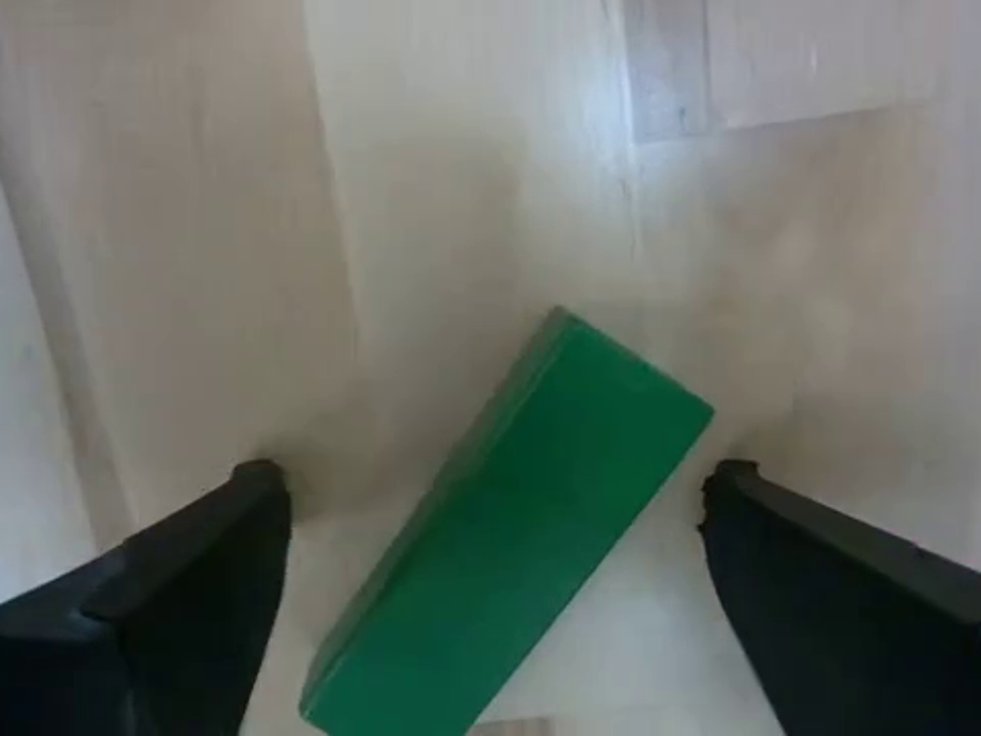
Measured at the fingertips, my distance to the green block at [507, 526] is 1.9 centimetres.
